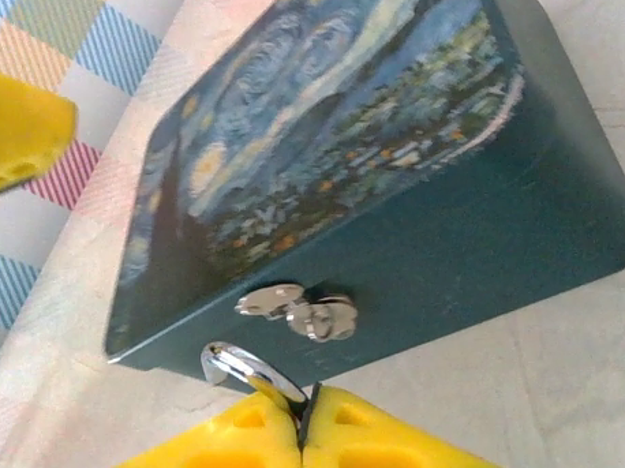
distance camera to the latch at (x=303, y=306): 16.0 cm.
pixel (x=467, y=64) distance to camera: 11.6 cm.
distance from camera to pixel (x=250, y=431): 7.7 cm.
sensor-to-pixel (x=68, y=325) distance: 47.5 cm.
further back: pixel (x=601, y=202) or pixel (x=526, y=345): Pixel (x=526, y=345).
nearest to cam (pixel (x=40, y=393)|pixel (x=502, y=228)): Pixel (x=502, y=228).
point-to-point distance the latch at (x=303, y=306)–pixel (x=68, y=325): 38.8 cm.
